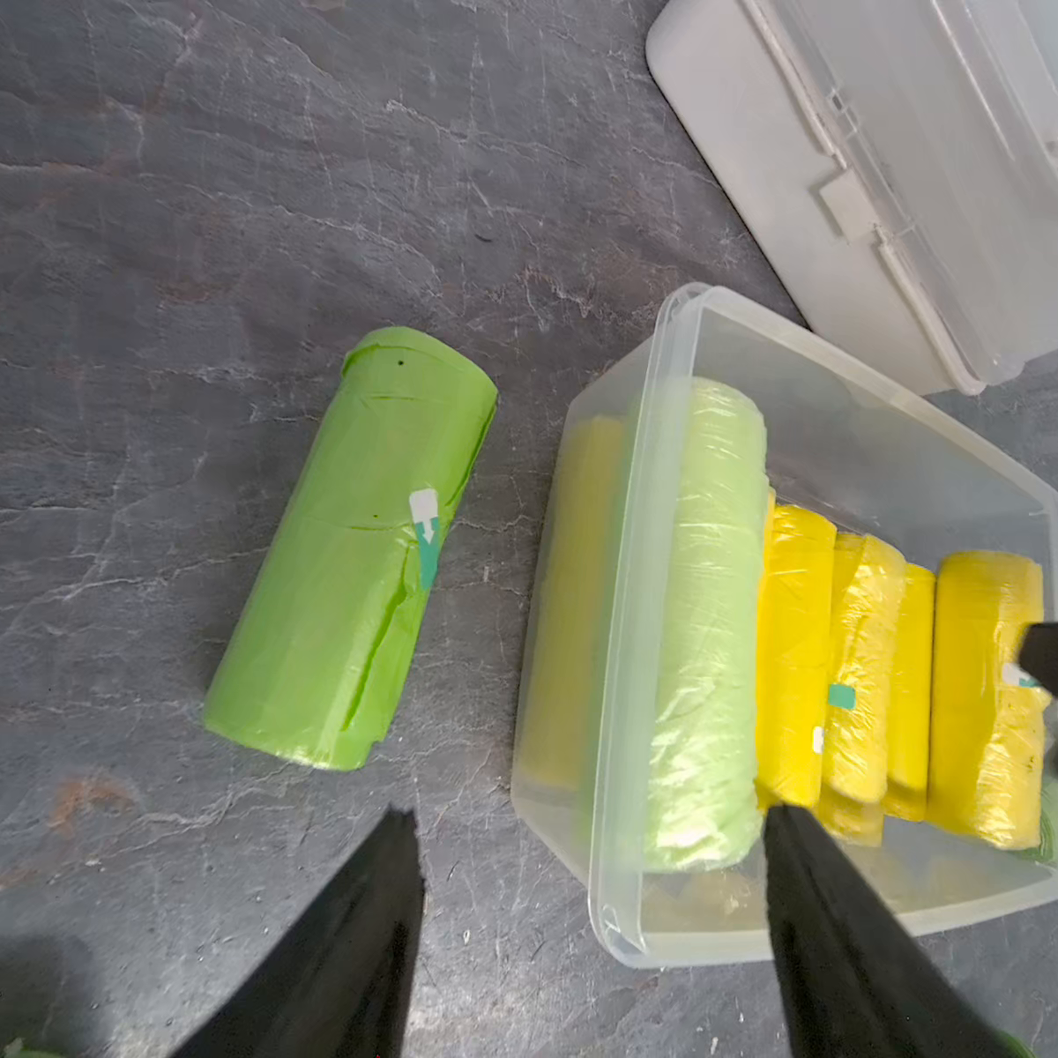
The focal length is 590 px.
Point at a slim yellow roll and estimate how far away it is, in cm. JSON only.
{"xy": [986, 711], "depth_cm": 30.1}
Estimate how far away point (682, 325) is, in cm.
18.9
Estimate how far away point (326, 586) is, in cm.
16.8
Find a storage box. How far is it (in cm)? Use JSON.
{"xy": [868, 457], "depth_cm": 30.1}
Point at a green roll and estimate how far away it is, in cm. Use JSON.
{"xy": [309, 677], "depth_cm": 16.1}
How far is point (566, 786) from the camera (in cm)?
18.8
